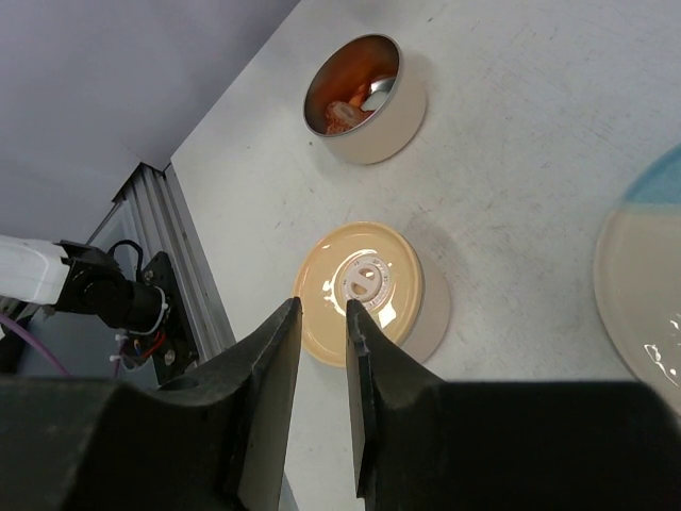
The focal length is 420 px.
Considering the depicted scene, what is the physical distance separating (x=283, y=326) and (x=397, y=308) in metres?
0.188

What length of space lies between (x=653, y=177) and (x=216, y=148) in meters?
0.550

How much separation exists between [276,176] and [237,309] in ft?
0.570

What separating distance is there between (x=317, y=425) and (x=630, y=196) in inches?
12.27

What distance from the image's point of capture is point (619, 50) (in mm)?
329

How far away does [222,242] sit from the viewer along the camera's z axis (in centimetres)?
55.2

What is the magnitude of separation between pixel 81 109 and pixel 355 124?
489 mm

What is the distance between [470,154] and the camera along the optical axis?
379mm

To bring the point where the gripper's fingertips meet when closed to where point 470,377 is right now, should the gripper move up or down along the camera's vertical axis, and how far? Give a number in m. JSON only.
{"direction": "down", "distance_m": 0.072}

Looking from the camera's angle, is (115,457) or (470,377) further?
(470,377)

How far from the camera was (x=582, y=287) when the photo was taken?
11.55 inches

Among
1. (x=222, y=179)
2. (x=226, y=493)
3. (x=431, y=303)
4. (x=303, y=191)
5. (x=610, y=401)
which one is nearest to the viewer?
(x=610, y=401)

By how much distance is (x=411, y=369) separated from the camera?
8.5 cm

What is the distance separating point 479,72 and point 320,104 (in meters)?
0.163

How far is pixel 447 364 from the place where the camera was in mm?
333

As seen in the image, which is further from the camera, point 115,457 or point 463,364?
point 463,364

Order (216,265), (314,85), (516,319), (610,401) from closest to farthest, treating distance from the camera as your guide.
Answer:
1. (610,401)
2. (516,319)
3. (314,85)
4. (216,265)

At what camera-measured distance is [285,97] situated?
0.573 meters

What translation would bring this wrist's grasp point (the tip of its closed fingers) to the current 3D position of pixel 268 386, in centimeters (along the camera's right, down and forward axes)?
(-1.0, 1.2, -5.6)

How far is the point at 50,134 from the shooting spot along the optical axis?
0.651 m

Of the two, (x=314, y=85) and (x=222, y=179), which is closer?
(x=314, y=85)

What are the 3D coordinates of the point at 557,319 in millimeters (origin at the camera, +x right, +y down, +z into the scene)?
(155, 42, 297)

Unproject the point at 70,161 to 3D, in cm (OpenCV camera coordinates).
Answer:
(-45.4, -16.9, 69.3)

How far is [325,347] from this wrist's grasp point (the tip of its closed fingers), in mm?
172

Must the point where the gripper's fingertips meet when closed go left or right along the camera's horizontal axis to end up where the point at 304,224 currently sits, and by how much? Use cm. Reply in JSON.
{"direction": "left", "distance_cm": 3.5}

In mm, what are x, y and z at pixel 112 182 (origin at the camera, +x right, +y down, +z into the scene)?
(-415, -144, 751)

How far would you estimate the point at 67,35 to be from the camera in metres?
0.577
